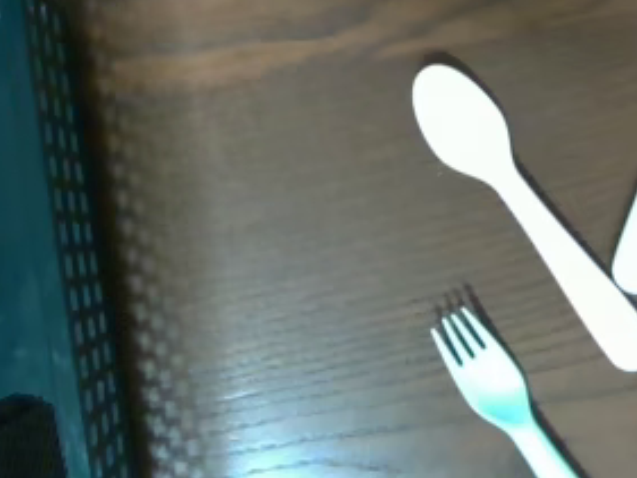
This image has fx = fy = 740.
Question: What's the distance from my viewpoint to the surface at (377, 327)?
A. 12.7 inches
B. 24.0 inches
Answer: A. 12.7 inches

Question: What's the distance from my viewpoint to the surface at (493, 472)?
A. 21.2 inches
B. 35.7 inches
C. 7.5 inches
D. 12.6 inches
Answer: D. 12.6 inches

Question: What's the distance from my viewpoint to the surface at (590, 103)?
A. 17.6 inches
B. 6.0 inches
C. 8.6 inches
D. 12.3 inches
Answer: D. 12.3 inches

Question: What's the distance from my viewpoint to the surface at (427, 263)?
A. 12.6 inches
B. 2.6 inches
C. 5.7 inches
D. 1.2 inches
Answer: A. 12.6 inches

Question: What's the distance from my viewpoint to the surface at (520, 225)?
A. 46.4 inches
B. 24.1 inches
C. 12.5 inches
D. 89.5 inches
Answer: C. 12.5 inches

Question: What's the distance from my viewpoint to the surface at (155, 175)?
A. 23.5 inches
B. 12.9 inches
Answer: B. 12.9 inches

